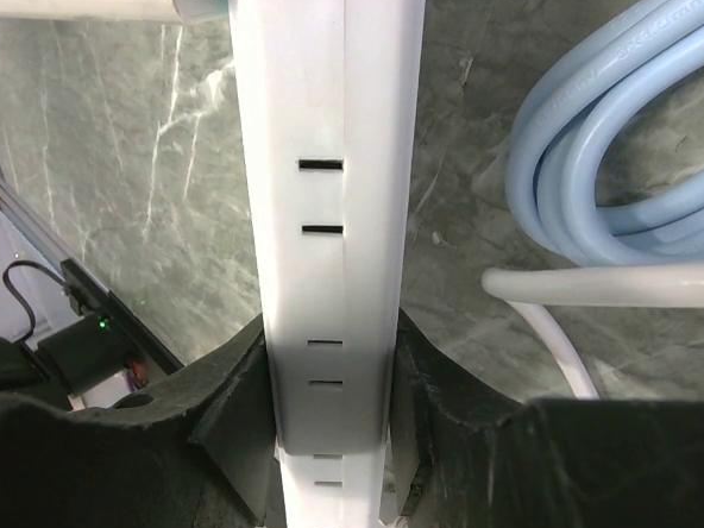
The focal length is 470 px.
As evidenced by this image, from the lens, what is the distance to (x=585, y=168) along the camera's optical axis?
102 mm

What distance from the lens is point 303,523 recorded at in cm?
14.7

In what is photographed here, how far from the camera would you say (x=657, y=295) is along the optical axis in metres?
0.092

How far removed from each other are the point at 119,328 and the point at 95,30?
27.4 centimetres

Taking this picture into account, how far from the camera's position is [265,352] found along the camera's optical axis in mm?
110

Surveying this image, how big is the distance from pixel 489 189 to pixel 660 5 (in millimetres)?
63

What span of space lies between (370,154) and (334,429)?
0.248 feet

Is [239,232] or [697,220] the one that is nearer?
[697,220]

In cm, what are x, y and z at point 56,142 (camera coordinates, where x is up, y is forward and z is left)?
(9.6, 36.4, 23.4)

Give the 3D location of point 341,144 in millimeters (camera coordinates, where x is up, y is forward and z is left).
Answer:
(21, 82, 2)

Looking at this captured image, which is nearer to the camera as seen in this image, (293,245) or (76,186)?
(293,245)

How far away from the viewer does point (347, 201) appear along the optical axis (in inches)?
3.45

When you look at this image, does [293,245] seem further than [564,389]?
No

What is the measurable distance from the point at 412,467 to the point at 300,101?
0.064 metres

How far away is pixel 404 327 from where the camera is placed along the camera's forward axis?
118mm

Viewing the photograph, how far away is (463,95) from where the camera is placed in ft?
0.435

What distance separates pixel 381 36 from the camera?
73 mm
